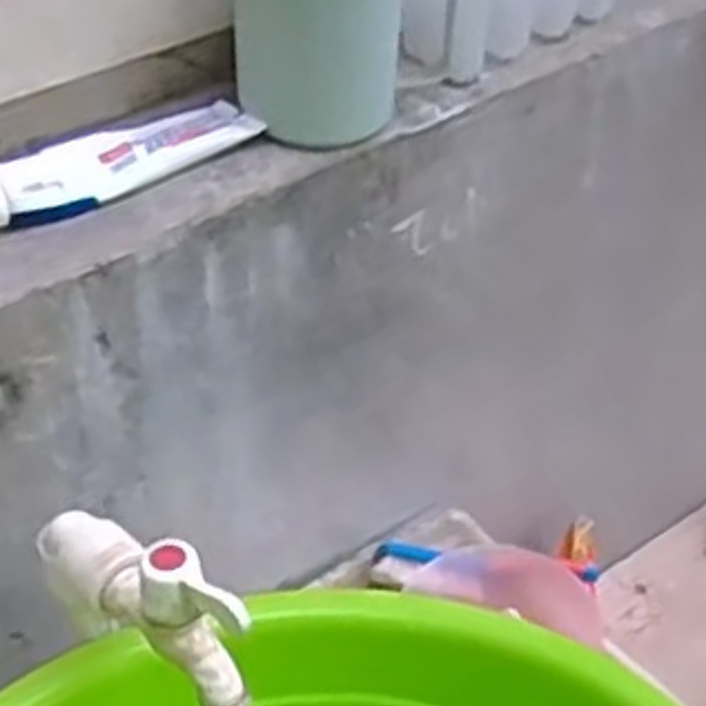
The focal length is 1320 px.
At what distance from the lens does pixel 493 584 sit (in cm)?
84.0

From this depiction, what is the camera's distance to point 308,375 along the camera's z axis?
2.472 ft

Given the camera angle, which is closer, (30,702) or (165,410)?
(30,702)

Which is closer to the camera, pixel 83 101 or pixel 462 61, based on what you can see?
pixel 83 101

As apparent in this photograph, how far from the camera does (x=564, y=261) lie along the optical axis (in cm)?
88.6

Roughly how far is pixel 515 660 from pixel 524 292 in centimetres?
30.3

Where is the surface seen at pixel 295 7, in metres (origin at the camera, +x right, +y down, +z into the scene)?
(-0.026, -0.162, 0.642)

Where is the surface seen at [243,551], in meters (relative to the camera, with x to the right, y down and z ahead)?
(-0.066, 0.121, 0.801)

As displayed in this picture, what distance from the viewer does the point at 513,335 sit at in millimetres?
884

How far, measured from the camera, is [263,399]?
0.74 metres

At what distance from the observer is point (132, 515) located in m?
0.71

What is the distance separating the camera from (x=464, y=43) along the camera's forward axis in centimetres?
74.2

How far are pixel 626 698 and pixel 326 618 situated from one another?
0.517 ft

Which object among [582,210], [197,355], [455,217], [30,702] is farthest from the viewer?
[582,210]

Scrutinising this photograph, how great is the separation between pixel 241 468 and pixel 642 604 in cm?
53.4

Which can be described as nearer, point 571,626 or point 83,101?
point 83,101

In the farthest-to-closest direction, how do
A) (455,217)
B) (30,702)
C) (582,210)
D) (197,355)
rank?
(582,210), (455,217), (197,355), (30,702)

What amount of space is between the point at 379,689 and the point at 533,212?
12.60 inches

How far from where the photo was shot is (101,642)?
641 millimetres

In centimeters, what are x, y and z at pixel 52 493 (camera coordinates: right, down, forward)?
(-15.0, 7.1, 66.9)

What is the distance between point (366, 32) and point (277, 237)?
0.361 feet

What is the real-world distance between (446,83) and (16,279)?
0.895 feet

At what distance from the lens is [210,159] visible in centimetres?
67.8
